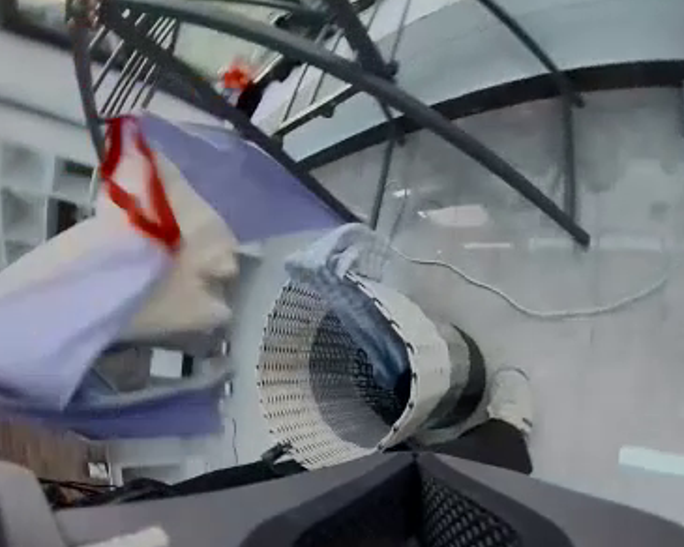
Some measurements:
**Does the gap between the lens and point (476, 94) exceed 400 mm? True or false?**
True

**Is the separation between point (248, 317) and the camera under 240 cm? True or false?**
True

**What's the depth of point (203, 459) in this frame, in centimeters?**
189.9

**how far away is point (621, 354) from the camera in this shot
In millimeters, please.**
389

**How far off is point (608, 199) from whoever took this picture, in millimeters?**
487

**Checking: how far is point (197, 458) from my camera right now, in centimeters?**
199.0

